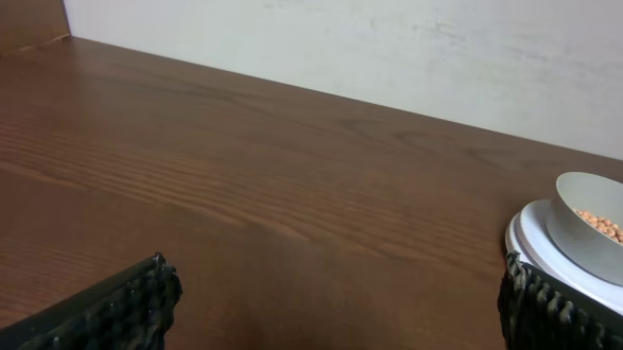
The sideways correction needed to align the end effector with the bowl located at x=616, y=228 is 276 mm right.
The approach-axis offset between the TCP and the bowl located at x=616, y=228 is 207 mm.
